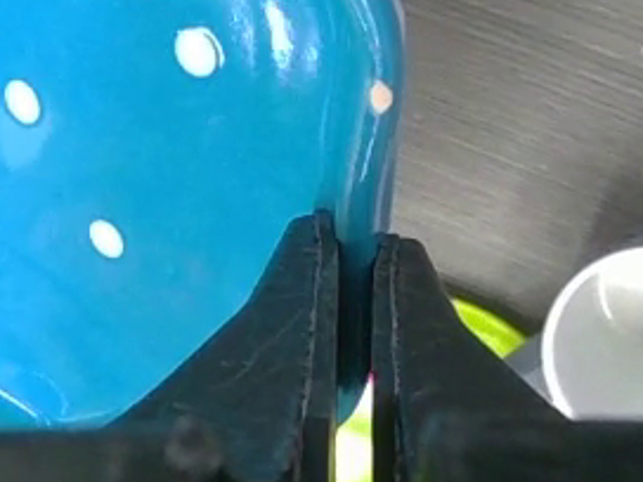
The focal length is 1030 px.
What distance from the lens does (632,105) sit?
0.383 metres

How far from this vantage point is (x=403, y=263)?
12.4 centimetres

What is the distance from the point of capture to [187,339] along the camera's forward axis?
18.1cm

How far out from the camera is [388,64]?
0.420 ft

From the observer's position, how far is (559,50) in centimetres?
38.7

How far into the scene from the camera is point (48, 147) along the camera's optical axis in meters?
0.182

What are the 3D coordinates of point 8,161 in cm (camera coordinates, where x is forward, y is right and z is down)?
(18.9, -5.7, -1.5)

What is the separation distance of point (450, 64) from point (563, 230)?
0.079 m

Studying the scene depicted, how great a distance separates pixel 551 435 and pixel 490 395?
5.1 cm

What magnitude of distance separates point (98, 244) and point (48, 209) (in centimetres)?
1.2

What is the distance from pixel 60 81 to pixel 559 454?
0.152 m

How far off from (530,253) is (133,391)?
0.793 feet

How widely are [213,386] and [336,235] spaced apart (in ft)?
0.163

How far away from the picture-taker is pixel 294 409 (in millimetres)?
82

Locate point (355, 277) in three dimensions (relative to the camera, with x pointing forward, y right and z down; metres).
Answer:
(0.119, 0.004, 0.004)

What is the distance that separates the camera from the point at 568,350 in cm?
32.4

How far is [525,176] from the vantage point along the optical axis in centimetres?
39.9

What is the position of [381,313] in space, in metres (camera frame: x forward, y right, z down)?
(0.109, 0.006, 0.007)
